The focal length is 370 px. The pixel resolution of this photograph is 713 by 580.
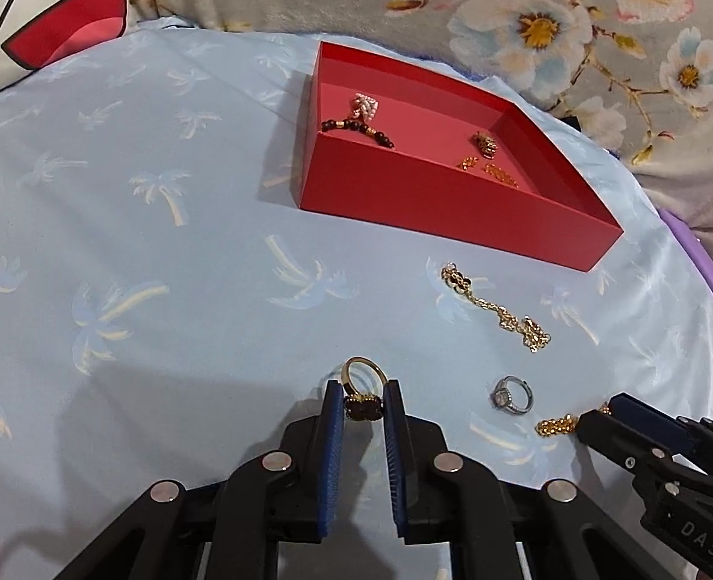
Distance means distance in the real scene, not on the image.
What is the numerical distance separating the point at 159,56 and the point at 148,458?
0.38 m

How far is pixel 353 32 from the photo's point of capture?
0.44 metres

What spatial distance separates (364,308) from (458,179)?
9.0 centimetres

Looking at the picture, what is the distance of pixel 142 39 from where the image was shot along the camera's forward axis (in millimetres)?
298

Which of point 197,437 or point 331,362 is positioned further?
point 331,362

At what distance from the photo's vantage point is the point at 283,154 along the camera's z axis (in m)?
0.24

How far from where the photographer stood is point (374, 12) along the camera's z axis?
415 mm

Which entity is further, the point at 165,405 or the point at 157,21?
the point at 157,21

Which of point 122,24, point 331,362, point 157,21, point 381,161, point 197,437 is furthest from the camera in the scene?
point 157,21

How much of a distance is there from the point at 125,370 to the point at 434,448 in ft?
0.36

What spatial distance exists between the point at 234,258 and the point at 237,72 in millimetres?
253

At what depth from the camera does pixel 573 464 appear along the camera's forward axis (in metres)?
0.14

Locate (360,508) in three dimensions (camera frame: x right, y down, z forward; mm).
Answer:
(1, 73, 109)

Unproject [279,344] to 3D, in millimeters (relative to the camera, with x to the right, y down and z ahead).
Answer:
(-31, 22, 143)

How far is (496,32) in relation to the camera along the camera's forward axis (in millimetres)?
418

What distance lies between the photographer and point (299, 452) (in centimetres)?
7.9

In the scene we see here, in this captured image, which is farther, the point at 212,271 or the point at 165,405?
the point at 212,271

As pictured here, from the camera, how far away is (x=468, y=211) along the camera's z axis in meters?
0.21

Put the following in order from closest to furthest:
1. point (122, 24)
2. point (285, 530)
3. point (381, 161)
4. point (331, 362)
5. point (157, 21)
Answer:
1. point (285, 530)
2. point (331, 362)
3. point (381, 161)
4. point (122, 24)
5. point (157, 21)

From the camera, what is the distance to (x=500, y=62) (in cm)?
46.1

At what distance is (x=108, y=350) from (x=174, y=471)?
0.05m

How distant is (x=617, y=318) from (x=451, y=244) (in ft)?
0.50

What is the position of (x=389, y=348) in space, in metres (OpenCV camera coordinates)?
(0.014, 0.025, 0.158)
